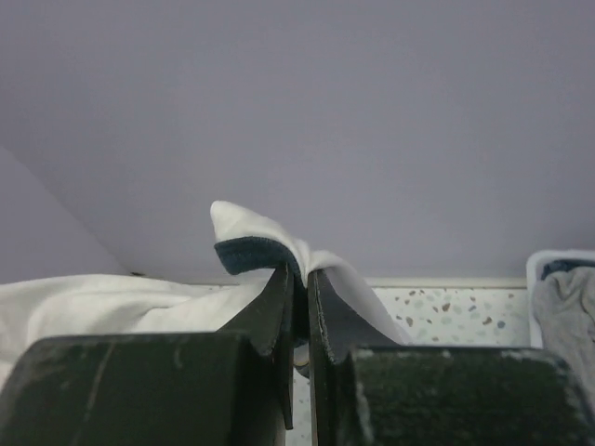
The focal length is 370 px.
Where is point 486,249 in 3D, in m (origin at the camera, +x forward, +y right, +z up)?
(0.663, 0.331, -0.038)

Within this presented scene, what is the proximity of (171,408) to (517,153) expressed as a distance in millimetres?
580

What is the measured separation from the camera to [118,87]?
542mm

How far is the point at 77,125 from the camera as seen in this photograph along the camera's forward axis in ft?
2.017

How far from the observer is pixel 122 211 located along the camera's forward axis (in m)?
0.778

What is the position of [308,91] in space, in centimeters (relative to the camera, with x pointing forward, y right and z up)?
(49.3, 0.4, 18.5)

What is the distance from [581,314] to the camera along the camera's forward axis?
53.7cm

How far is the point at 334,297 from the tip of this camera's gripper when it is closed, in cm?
4.6

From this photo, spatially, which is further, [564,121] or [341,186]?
[341,186]

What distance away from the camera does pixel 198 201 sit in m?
0.704

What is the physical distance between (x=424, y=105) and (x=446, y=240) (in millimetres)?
280

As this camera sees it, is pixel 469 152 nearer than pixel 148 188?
Yes

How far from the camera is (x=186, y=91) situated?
0.526m

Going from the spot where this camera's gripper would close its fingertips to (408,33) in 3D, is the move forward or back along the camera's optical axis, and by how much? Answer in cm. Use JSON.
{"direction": "forward", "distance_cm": 26.7}

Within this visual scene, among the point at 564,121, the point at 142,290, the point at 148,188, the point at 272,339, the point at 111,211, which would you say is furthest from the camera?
the point at 111,211

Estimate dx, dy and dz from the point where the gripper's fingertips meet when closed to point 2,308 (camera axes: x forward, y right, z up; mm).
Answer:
(77, -188, -32)

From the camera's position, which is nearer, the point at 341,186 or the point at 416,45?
the point at 416,45

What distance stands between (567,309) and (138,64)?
722 mm

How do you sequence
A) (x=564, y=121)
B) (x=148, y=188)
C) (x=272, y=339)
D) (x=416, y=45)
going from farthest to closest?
(x=148, y=188) > (x=564, y=121) > (x=416, y=45) > (x=272, y=339)

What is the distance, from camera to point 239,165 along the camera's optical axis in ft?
2.020

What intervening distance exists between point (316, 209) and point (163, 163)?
28.4 cm

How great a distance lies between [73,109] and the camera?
1.935 feet

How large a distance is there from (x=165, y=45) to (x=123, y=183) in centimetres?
32.3

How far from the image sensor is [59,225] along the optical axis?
2.635 ft

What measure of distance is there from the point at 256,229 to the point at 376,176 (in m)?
0.456

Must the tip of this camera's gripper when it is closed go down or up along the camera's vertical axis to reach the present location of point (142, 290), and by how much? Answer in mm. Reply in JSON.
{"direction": "down", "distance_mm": 20}

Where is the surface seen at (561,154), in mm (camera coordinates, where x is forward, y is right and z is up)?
(494, 352, 101)
